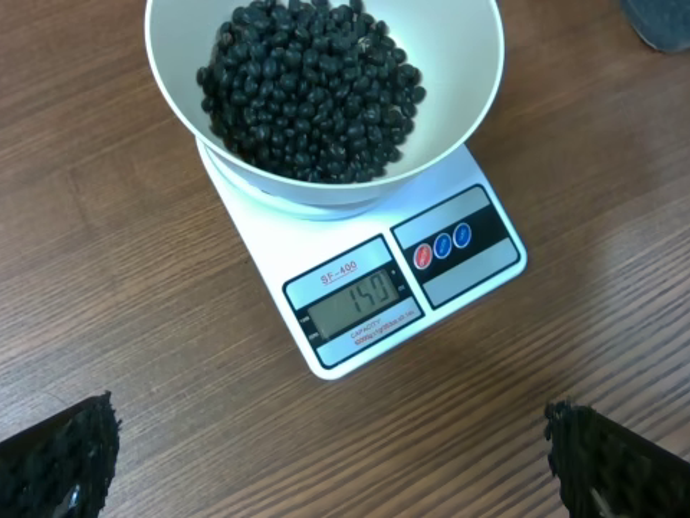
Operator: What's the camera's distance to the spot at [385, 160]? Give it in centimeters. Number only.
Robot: 26.9
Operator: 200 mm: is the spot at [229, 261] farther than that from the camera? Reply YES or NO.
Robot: YES
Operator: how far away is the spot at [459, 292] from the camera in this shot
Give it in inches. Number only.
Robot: 11.1
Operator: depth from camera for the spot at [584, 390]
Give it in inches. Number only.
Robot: 11.5
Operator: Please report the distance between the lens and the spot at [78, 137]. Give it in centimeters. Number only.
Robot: 30.0
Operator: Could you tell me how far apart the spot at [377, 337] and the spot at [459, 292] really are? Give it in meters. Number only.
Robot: 0.057
